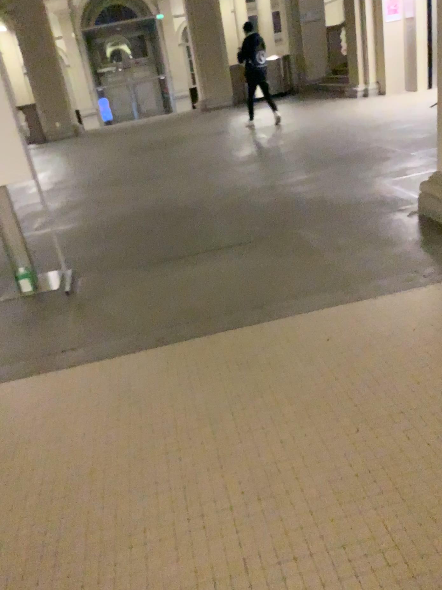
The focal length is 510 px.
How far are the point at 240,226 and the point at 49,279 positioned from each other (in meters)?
1.49

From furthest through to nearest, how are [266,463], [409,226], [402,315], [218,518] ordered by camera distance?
[409,226]
[402,315]
[266,463]
[218,518]

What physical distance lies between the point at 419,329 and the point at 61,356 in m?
1.72

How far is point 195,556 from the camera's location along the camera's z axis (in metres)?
1.41

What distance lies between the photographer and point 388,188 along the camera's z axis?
433 centimetres

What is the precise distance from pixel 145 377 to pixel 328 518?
3.54 feet

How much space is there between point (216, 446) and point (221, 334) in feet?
2.66

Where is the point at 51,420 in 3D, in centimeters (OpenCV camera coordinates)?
(-69, 51, 209)

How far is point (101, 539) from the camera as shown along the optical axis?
151 centimetres

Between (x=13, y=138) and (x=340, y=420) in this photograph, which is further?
(x=13, y=138)

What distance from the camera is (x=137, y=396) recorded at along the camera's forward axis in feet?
7.05

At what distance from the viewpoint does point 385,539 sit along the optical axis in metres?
1.36

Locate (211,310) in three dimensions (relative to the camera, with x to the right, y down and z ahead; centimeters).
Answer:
(-5, 8, 279)

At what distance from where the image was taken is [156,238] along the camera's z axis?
13.5ft

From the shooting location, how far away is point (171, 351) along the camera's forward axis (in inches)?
96.9

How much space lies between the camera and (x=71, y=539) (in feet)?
5.02

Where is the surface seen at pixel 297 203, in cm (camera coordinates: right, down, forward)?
(65, -78, 436)

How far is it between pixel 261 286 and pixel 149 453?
1375 mm

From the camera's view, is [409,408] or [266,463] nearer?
[266,463]

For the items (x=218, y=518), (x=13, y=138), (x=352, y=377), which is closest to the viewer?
(x=218, y=518)

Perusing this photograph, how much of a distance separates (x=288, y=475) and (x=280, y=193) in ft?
11.3

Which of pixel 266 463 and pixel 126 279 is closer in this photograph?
pixel 266 463

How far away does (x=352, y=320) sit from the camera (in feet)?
7.94
